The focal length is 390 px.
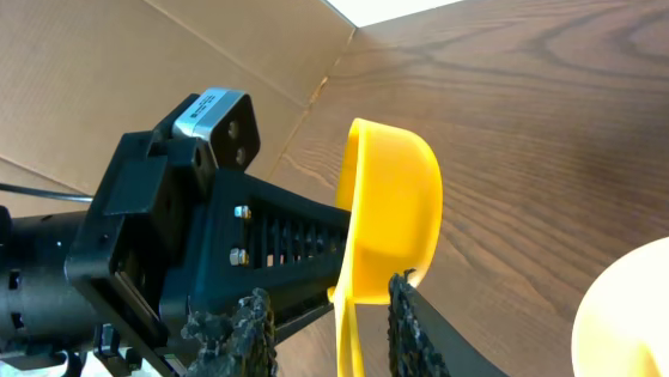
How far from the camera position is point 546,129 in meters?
0.375

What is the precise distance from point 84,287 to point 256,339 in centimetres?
5.6

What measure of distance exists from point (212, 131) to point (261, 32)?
0.730 m

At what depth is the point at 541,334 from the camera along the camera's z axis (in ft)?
0.974

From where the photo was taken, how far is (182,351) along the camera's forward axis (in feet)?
0.437

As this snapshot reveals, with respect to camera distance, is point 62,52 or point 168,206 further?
point 62,52

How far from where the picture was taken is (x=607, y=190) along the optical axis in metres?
0.308

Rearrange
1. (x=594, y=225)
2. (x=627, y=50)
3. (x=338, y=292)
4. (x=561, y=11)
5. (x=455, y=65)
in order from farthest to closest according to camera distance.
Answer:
(x=455, y=65) → (x=561, y=11) → (x=627, y=50) → (x=594, y=225) → (x=338, y=292)

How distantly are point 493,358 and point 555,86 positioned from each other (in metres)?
0.264

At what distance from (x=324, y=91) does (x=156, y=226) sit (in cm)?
79.2

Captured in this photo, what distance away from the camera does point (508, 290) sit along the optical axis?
332 mm

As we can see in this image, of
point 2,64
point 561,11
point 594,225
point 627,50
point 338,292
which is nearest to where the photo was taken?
point 338,292

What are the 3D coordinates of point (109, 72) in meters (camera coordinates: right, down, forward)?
(-0.431, -0.222, 0.717)

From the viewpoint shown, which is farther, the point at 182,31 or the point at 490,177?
the point at 182,31

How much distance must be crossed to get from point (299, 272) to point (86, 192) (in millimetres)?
785

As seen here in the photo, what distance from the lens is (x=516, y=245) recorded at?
34.4 centimetres

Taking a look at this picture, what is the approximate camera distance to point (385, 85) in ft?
2.176

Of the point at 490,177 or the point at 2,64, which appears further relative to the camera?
the point at 2,64

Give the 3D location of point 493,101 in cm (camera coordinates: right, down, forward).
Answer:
(18.1, -10.0, 44.8)

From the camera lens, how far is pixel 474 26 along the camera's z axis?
545 millimetres

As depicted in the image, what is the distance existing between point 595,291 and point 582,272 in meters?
0.099

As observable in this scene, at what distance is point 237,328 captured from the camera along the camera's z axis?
0.080m

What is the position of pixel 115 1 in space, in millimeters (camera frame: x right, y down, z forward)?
(-406, -346, 691)
